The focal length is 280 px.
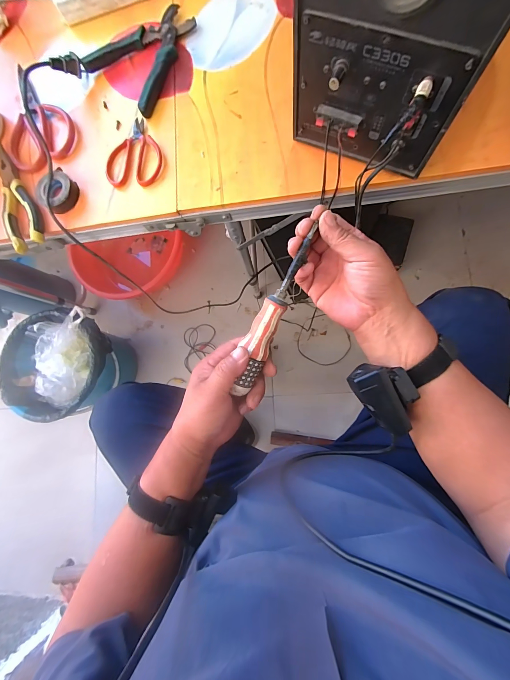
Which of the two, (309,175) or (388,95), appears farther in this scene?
(309,175)

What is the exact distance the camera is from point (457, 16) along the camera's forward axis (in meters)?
0.20

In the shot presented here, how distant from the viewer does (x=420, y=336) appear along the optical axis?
26.8 cm

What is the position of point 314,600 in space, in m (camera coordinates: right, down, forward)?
(0.037, 0.163, 0.174)

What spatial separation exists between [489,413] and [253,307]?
2.303ft

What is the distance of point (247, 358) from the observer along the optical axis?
0.28 m

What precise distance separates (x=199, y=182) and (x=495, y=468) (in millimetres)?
456

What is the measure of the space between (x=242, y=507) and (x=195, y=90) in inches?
21.54

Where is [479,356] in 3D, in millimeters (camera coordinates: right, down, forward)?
(307, 23, 379)

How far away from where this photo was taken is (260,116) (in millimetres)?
382

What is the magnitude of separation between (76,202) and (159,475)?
39.4 centimetres

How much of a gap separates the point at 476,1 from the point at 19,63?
63.1cm

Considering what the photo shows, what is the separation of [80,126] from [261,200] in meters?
0.30

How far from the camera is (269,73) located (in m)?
0.39

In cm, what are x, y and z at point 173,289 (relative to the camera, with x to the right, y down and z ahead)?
(-28.2, -17.6, 96.4)

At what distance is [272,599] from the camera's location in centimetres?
18.8

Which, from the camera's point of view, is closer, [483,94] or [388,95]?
[388,95]

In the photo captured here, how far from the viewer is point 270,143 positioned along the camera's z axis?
0.38 metres

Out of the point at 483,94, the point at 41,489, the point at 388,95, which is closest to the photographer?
the point at 388,95

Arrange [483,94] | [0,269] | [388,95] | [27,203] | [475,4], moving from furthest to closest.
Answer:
[0,269] > [27,203] > [483,94] > [388,95] > [475,4]

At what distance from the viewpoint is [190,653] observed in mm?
173

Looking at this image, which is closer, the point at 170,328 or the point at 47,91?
the point at 47,91

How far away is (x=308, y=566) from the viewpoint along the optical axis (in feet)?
0.64
